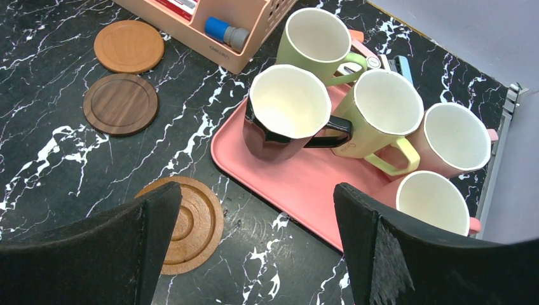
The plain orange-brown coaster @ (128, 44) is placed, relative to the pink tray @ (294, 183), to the left in this shot.
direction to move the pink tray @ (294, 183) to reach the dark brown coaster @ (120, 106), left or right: left
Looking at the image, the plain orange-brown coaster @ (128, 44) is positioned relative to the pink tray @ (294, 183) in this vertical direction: up.
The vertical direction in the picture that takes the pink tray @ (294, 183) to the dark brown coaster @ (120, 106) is up.
